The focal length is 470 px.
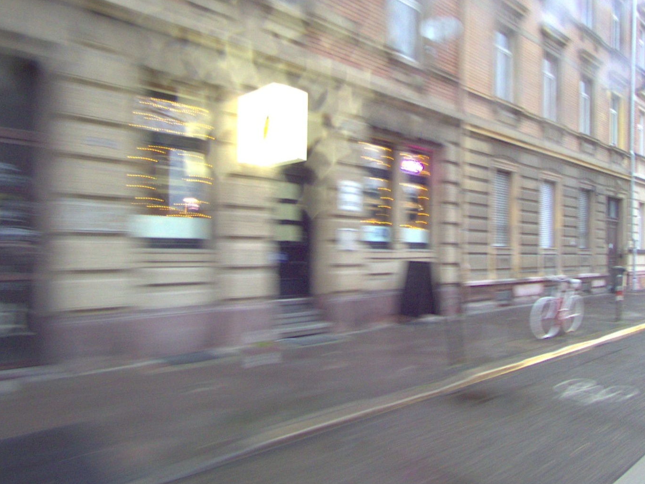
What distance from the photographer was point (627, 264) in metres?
17.4

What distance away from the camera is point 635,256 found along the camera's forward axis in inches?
697

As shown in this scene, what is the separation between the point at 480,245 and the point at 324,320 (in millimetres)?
4836

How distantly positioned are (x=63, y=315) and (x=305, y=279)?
4.00m

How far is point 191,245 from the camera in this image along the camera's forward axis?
6.81m

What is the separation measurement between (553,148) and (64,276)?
1254 centimetres

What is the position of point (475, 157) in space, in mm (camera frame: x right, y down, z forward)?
(3548, -1882, 10828)

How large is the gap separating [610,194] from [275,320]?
14.8m

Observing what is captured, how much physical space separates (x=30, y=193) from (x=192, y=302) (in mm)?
2350

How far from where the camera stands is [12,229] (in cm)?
555

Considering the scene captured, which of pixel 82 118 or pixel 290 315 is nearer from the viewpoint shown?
pixel 82 118

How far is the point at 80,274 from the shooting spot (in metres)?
5.63

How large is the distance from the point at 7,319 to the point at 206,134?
3.40 m

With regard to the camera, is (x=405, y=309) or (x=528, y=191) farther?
(x=528, y=191)

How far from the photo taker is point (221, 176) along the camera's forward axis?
22.7 feet

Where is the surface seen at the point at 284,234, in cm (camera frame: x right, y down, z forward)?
(-67, -12, 837)

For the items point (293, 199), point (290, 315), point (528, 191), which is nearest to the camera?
point (290, 315)

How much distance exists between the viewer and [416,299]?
8932mm

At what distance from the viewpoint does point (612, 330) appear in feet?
28.9

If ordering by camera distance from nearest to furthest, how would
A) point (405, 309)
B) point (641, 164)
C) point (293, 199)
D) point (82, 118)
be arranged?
point (82, 118), point (293, 199), point (405, 309), point (641, 164)

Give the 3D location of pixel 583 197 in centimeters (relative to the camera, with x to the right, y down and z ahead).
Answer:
(855, -139, 1524)

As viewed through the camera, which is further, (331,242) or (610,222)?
(610,222)

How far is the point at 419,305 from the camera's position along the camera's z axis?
8.85 meters
